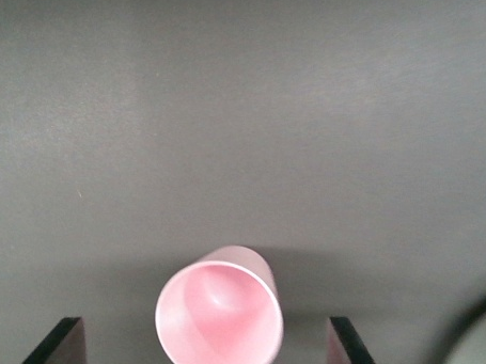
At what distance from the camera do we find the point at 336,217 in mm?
313

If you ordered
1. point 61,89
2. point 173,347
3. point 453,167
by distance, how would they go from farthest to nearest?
1. point 61,89
2. point 453,167
3. point 173,347

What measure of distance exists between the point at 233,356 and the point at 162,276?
9.7 centimetres

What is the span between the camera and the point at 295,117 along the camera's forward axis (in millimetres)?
312

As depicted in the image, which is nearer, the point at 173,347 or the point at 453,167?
the point at 173,347

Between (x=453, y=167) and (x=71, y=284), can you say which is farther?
(x=71, y=284)

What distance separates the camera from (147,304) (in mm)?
336

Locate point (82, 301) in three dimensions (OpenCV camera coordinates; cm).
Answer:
(-13.6, 10.1, 34.3)

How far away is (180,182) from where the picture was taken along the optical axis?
1.069ft

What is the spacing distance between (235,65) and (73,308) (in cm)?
24.3

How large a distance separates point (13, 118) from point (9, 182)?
54 mm

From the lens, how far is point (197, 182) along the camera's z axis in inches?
12.76

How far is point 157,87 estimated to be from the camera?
32.3 centimetres

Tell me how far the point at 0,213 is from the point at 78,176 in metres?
0.08

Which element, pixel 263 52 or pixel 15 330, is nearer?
pixel 263 52

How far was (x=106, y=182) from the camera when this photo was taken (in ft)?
1.09

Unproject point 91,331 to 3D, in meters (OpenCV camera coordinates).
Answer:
(-0.129, 0.127, 0.343)

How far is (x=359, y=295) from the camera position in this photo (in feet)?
1.03

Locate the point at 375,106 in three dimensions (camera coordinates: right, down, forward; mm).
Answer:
(96, -55, 305)

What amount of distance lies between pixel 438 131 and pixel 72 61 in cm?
28.7

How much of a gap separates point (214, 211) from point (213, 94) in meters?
0.09

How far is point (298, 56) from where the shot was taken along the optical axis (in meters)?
0.31

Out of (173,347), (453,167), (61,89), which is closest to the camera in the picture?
(173,347)
